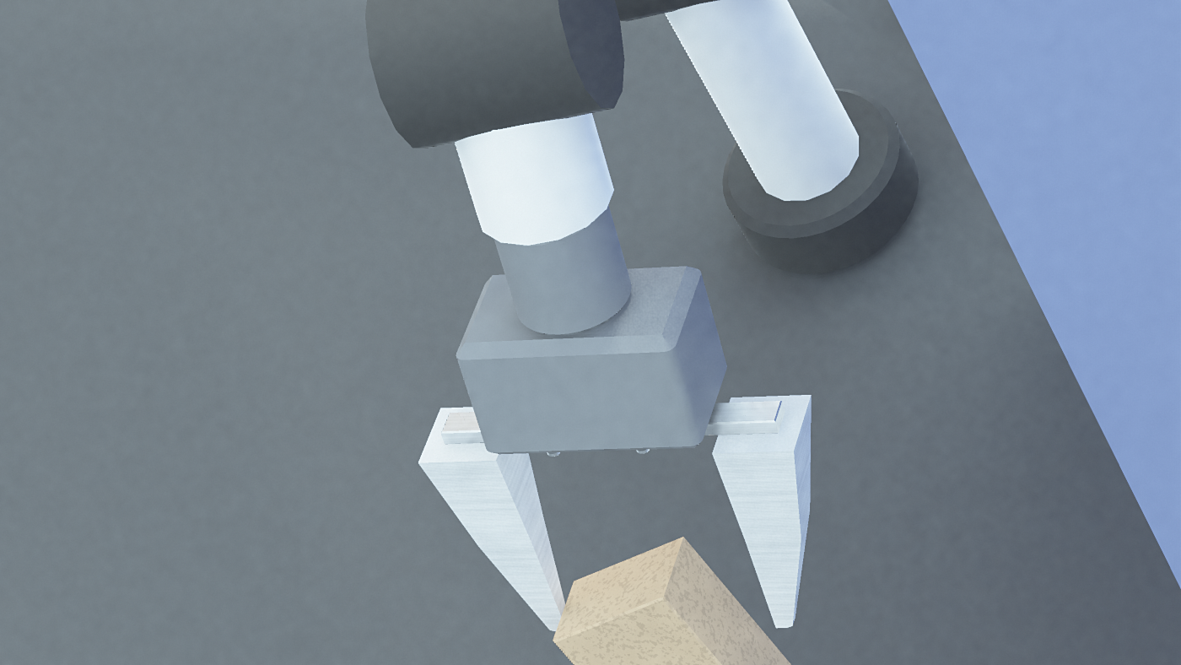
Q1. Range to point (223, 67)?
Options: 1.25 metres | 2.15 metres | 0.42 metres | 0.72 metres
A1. 2.15 metres

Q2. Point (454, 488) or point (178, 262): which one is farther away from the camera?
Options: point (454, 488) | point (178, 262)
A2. point (178, 262)

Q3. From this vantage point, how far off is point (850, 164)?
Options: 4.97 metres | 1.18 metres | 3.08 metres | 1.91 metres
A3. 1.91 metres

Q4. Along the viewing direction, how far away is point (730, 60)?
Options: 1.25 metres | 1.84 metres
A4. 1.84 metres

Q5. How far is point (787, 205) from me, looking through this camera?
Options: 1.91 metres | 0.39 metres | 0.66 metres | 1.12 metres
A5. 1.91 metres

